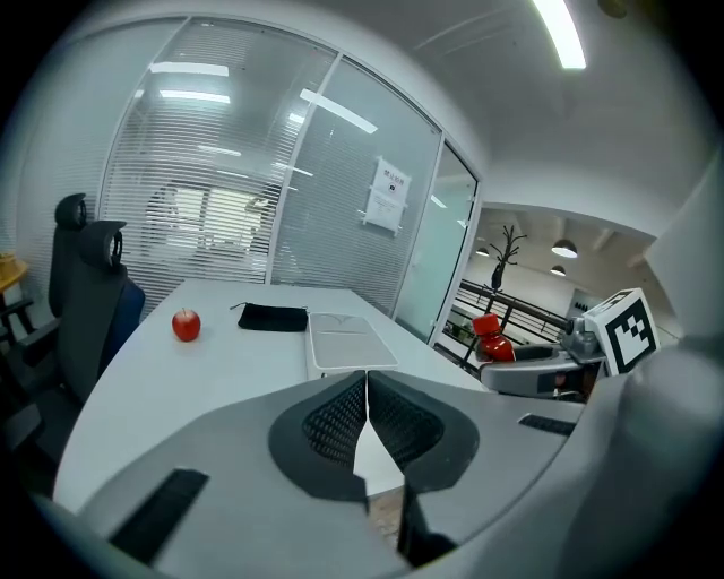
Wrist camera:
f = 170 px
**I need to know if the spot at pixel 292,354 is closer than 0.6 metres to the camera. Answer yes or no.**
yes

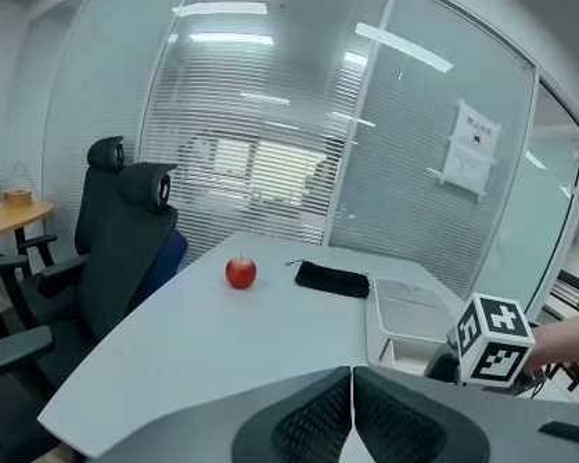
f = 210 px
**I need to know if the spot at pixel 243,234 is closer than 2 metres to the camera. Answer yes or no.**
yes

